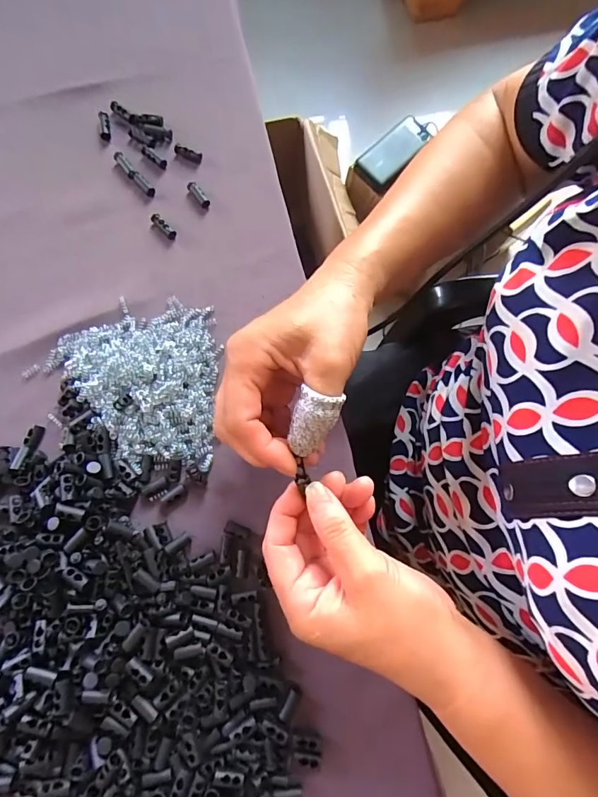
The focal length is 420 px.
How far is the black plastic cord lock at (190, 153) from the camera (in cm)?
37.2
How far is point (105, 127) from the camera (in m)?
0.372
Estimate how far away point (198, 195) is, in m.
0.362
